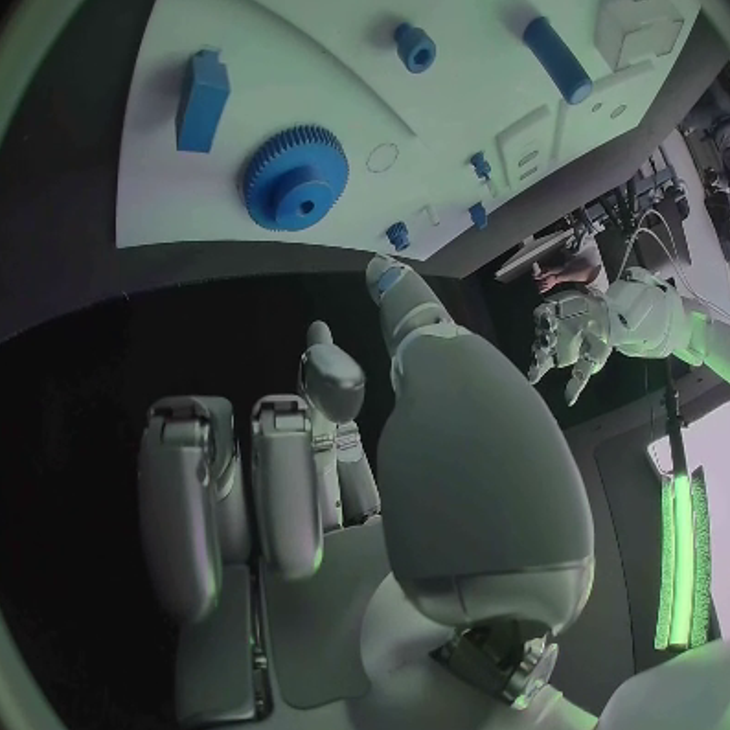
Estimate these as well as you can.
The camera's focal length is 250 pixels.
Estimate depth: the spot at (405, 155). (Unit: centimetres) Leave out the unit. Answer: 14.9
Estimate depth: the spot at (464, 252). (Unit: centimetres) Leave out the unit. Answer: 45.7
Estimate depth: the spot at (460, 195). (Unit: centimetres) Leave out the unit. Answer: 23.4
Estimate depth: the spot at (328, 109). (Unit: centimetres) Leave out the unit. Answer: 9.7
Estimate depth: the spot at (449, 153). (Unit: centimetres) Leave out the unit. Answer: 16.1
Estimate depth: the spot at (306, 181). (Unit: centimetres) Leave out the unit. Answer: 11.0
